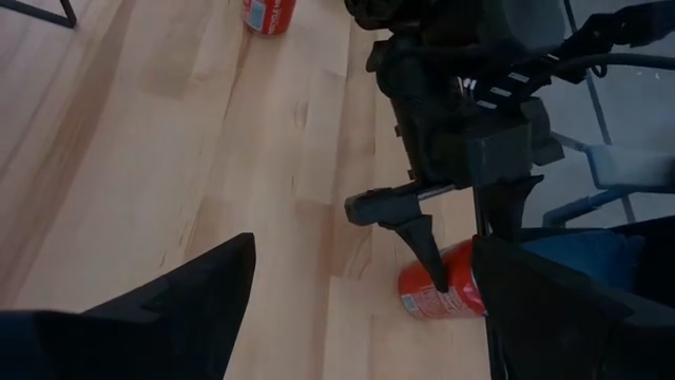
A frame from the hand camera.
the thin black leg at pixel x=66, y=21 distance along gripper axis: 12 inches
the thin black leg at pixel x=66, y=21 vertical displacement from end effector boresight, wrist camera: 4 inches up
the orange can at pixel x=429, y=304 lateral offset from the jaws: 3 inches to the right
the red can at pixel x=270, y=19 horizontal side vs hand: Left
Wrist-cam up/down from the gripper axis toward the orange can at pixel x=429, y=304: Down
